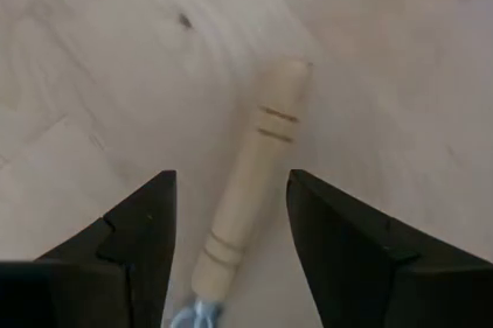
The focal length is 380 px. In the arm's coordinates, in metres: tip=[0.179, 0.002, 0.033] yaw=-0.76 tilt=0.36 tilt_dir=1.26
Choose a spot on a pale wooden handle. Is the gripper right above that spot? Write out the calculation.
Pale wooden handle: at (273, 123)
Spot straight below the gripper: (235, 163)
Offset right in the image ≈ 0.015 m
Offset up in the image ≈ 0.016 m
Image right, in the arm's axes = (cos(yaw), sin(yaw)) = (cos(-0.76), sin(-0.76)) = (0.725, -0.689)
Image up, in the arm's axes = (-sin(yaw), cos(yaw)) = (0.689, 0.725)
Move = offset right × image right + offset up × image up = 0.015 × (0.725, -0.689) + 0.016 × (0.689, 0.725) = (0.022, 0.001) m
Target = tip + move = (0.179, 0.002) + (0.022, 0.001) = (0.201, 0.003) m
Length of the move = √(0.022² + 0.001²) = 0.022 m
Lined up (within 0.02 m)? 0.022 ≥ 0.02, so no
